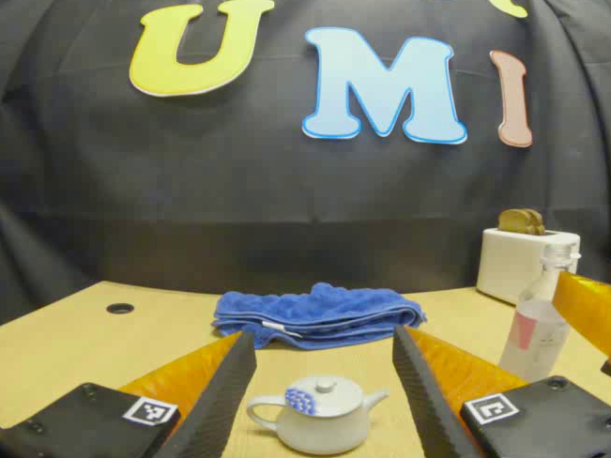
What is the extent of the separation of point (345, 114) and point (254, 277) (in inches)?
17.13

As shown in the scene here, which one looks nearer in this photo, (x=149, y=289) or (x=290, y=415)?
(x=290, y=415)

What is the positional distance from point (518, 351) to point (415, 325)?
10.90 inches

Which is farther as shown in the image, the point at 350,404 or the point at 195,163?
the point at 195,163

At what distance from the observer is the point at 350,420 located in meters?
0.172

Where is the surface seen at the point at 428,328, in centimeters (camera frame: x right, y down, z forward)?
(20.4, 19.5, 45.5)

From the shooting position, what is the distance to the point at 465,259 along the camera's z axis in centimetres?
62.1

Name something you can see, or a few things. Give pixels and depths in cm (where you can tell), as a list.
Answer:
- wooden table [31,347]
- teapot [318,414]: 16.8 cm

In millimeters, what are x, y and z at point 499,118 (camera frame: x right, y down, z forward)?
(473, -297, 574)

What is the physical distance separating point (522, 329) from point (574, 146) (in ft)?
2.059

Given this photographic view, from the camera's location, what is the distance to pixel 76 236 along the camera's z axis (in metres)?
0.583

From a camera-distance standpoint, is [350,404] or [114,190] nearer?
[350,404]

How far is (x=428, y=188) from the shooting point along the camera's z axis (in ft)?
1.964

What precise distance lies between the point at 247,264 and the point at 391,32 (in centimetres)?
70.5

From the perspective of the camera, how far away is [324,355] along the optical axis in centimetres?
39.7

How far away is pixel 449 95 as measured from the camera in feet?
1.869

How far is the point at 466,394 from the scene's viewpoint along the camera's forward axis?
0.078 metres

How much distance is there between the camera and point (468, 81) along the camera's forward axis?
0.567 meters
